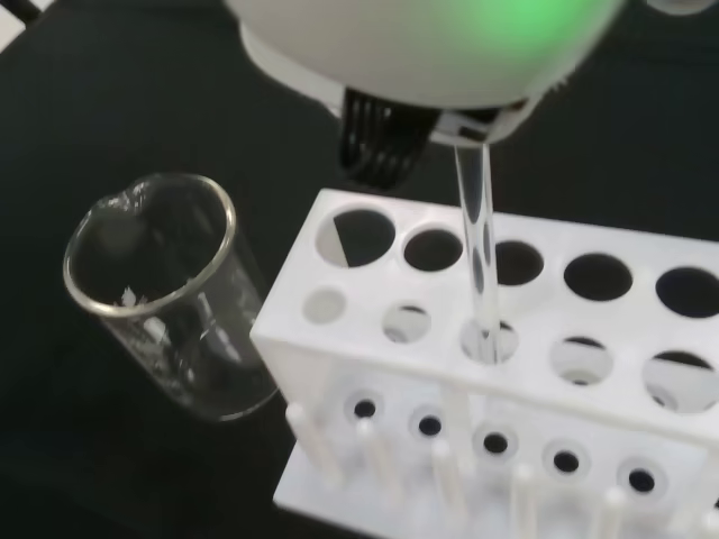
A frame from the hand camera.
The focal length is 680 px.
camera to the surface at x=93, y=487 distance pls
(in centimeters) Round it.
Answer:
The surface at x=93, y=487 sits about 31 centimeters away.
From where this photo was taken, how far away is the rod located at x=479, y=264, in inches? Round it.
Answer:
Its depth is about 8 inches.
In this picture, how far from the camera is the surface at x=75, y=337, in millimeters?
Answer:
367 millimeters.
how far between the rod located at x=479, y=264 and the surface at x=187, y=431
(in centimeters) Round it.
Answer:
Best guess: 19 centimeters.
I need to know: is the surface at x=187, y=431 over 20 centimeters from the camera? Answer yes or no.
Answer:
yes
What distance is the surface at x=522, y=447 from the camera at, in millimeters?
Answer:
Estimated at 284 millimeters.
